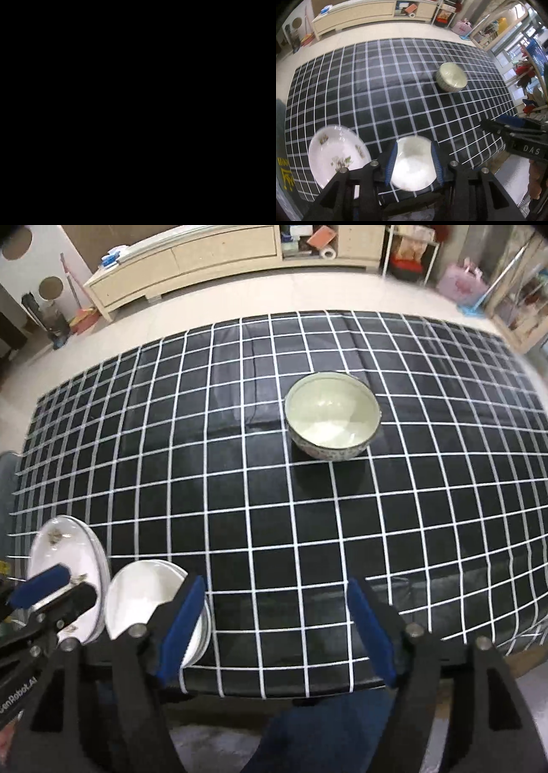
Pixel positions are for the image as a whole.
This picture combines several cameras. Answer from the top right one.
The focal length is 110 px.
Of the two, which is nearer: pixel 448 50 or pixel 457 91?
pixel 457 91

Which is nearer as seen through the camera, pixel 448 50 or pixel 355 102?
pixel 355 102

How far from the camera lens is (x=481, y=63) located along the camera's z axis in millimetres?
471

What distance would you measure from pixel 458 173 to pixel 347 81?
0.356 metres

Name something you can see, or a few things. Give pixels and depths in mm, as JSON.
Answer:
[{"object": "patterned bowl", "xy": [452, 79], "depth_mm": 303}]

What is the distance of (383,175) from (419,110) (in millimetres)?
245

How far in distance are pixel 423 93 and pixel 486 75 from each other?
0.399 metres

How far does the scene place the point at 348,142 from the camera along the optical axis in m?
0.220

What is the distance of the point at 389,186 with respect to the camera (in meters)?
0.217

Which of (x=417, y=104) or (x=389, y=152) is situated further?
(x=417, y=104)

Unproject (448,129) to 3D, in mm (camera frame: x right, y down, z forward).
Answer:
(108, 55, 302)

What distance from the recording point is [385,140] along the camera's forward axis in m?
0.258

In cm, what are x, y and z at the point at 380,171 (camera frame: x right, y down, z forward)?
(-2.4, 4.5, 6.9)

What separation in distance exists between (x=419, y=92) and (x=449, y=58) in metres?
0.241

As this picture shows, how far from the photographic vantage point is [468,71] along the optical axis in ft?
1.351

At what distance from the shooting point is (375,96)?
11.44 inches

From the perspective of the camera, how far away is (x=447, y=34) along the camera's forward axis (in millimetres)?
1272

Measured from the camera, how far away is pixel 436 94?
333 millimetres
